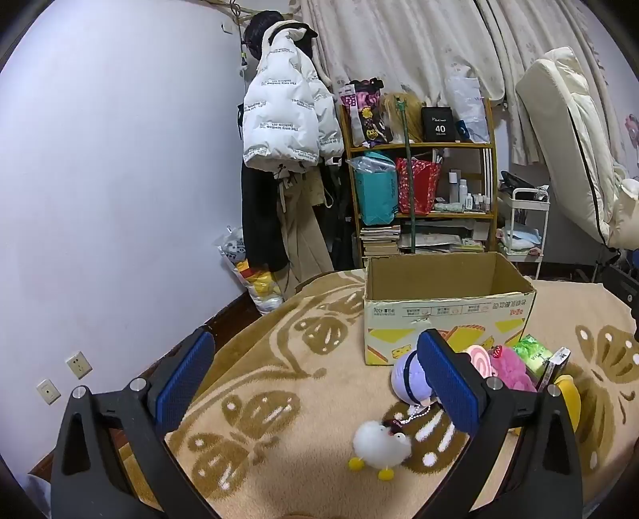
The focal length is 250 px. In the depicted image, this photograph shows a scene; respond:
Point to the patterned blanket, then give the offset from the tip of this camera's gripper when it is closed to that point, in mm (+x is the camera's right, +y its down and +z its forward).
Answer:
(280, 359), offset (-58, 128, 247)

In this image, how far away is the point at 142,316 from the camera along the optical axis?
0.823 meters

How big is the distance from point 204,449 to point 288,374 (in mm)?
176

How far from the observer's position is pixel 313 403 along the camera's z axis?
0.930 feet

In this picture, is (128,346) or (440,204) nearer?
(128,346)

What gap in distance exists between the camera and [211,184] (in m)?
1.085

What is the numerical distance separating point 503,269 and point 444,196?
921 millimetres

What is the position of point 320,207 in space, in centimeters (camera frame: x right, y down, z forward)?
(2.1, -26.3, 121.1)

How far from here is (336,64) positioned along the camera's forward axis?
1015 millimetres

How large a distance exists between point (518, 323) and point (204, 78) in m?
1.504

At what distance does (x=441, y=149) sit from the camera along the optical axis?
0.922 meters

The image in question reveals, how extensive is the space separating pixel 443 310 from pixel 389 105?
3.428 feet

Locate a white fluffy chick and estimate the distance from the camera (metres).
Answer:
(382, 443), 0.186 metres

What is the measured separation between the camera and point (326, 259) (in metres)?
1.201

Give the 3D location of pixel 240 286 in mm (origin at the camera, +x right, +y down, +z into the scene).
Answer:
(-412, 140, 1306)

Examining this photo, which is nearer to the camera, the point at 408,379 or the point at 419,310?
the point at 408,379

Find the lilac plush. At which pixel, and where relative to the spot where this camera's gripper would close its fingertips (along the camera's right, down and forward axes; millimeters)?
(407, 379), offset (105, 101, 113)

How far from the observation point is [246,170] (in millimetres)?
1027

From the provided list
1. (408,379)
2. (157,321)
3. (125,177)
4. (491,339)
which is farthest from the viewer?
(157,321)

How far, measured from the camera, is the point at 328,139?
0.931 m
